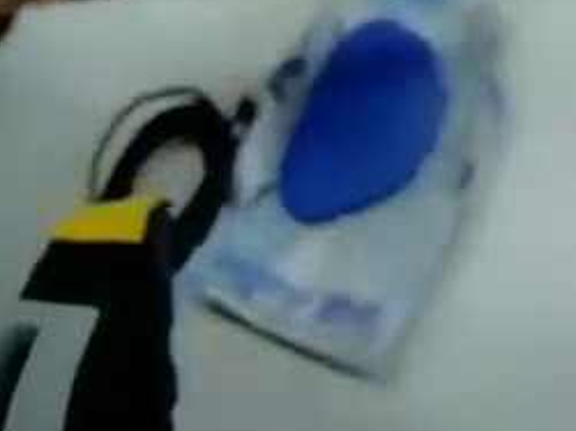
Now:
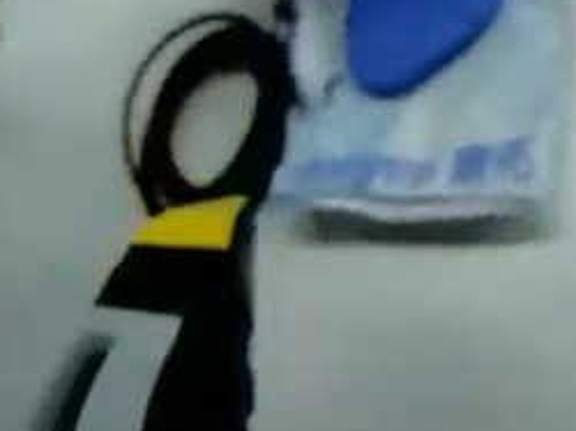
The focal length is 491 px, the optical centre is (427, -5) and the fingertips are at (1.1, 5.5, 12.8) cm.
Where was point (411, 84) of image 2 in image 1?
[321, 218]
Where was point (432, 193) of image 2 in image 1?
[300, 321]
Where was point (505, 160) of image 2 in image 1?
[360, 318]
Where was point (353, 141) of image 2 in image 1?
[258, 248]
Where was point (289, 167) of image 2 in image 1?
[206, 248]
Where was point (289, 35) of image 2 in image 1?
[241, 134]
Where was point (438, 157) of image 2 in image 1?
[314, 292]
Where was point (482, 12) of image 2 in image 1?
[396, 176]
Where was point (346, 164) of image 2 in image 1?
[244, 266]
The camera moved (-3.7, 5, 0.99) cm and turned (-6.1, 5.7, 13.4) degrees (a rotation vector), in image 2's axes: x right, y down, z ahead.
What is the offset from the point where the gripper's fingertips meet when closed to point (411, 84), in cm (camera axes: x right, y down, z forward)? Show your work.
In image 1: (321, 218)
Lens distortion: too large to triangulate
Depth by eye ≈ 18.1 cm
Right of the camera = (x - centre x) × depth / focal length = (411 - 427) × 18.1 / 491 = -0.6 cm
Down from the camera = (y - centre y) × depth / focal length = (84 - (-5)) × 18.1 / 491 = 3.3 cm
From the fingertips = (right, down, depth) - fingertips = (-0.6, 3.3, 18.1) - (1.1, 5.5, 12.8) = (-1.7, -2.2, 5.3) cm
Between the fingers? no
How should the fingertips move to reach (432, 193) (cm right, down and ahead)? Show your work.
In image 1: (300, 321)
Lens distortion: too large to triangulate
Depth by eye ≈ 14.2 cm
Right of the camera ≈ 0.2 cm
Down from the camera ≈ 6.1 cm
From the fingertips = (right, down, depth) - fingertips = (0.2, 6.1, 14.2) - (1.1, 5.5, 12.8) = (-0.9, 0.6, 1.4) cm
Between the fingers? maybe
